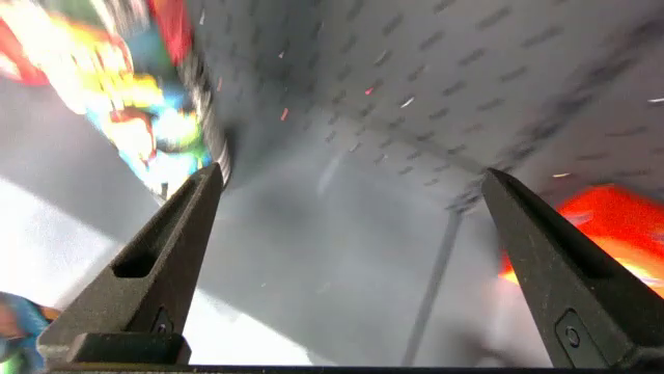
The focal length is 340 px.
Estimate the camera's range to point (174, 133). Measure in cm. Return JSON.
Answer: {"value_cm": 20.7}
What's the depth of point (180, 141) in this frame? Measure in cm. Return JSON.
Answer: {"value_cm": 21.4}
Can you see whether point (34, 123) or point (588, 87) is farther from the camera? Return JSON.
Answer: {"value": "point (34, 123)"}
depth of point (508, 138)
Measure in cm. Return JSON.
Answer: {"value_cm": 24.9}
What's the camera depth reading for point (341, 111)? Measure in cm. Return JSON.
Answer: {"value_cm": 29.4}
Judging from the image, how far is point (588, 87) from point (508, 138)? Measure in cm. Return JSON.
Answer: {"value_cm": 5.9}
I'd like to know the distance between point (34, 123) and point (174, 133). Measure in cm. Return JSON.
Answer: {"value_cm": 24.5}
